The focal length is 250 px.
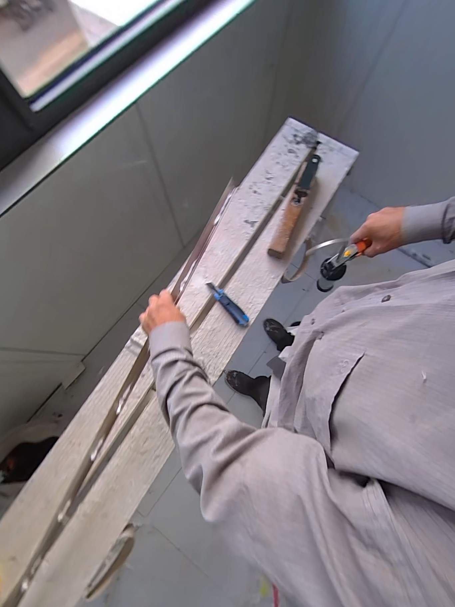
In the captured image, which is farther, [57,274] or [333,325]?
[57,274]

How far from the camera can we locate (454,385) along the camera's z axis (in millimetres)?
157

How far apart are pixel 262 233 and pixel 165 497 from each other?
1410 mm

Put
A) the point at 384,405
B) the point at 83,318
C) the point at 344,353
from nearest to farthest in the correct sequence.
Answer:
the point at 384,405 → the point at 344,353 → the point at 83,318

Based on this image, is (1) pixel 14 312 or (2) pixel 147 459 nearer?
(2) pixel 147 459

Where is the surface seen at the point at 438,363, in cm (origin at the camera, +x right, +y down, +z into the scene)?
(14.5, 4.1, 16.8)

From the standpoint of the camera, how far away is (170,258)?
1568 mm

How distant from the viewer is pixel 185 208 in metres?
1.32

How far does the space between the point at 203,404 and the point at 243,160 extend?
1247 millimetres

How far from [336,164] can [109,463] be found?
1.09m

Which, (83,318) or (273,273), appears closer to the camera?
(273,273)

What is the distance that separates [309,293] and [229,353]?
0.99m

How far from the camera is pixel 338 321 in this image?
0.30 m

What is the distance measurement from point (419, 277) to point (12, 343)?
5.493 ft

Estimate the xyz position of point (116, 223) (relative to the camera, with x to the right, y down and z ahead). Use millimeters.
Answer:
(-567, -408, 1254)

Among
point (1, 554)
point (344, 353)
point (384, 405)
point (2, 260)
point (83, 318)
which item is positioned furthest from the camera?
point (83, 318)

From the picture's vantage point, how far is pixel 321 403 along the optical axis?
0.26 meters

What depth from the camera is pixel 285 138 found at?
81.5cm

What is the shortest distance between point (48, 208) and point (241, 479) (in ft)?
4.24

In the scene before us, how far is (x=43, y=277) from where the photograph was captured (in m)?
1.28

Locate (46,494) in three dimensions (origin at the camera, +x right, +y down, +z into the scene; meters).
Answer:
(-0.464, 0.488, 0.627)

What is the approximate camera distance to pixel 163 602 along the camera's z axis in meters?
1.12

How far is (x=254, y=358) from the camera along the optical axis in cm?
141.1
